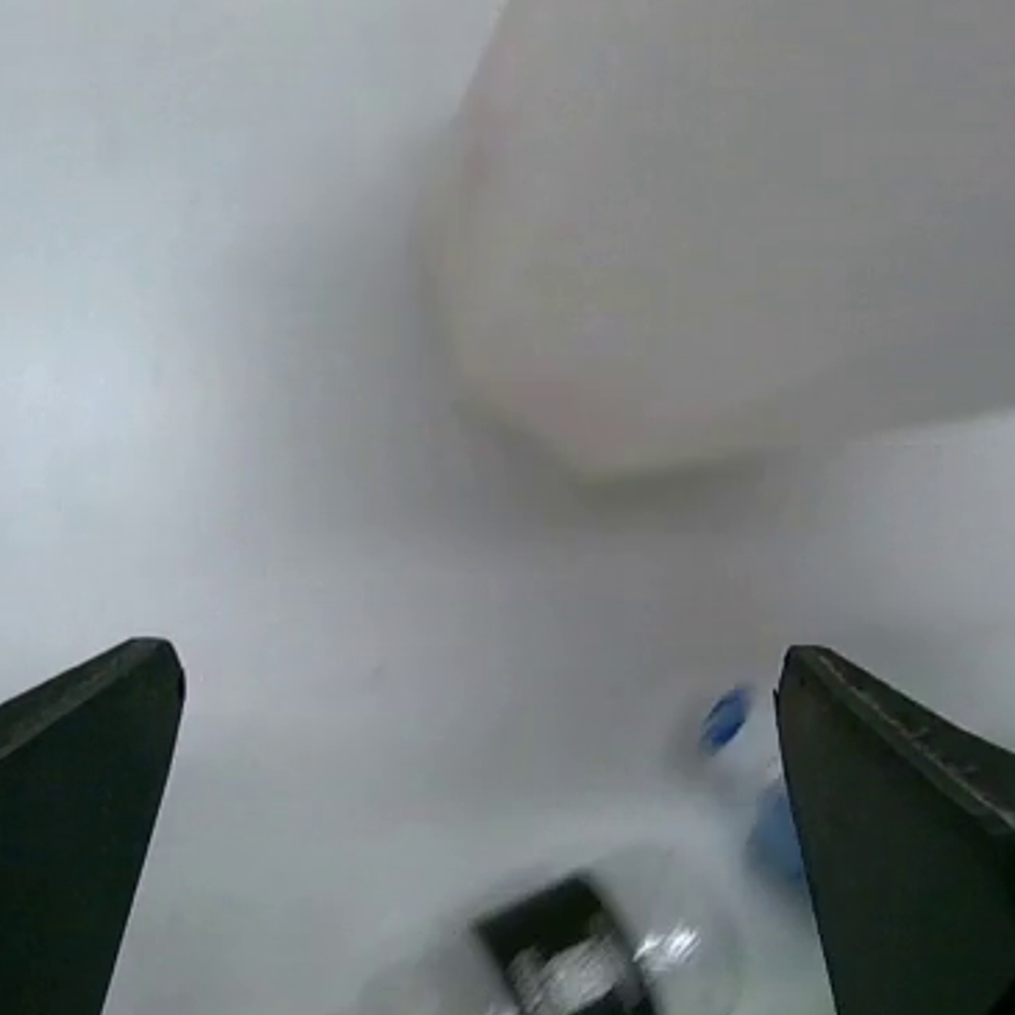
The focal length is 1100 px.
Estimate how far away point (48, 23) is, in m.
0.352
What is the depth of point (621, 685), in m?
0.397
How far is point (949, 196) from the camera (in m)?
0.188
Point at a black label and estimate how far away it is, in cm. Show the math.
Location: (563, 949)
Edge pixels: (521, 1011), (637, 965)
Size in pixels = √((637 − 521)² + (1011 − 965)²) = 125 px
Physical size ≈ 3.6 cm
Depth = focal length × physical size / size in pixels = 1100 × 3.6 / 125 = 31.7 cm
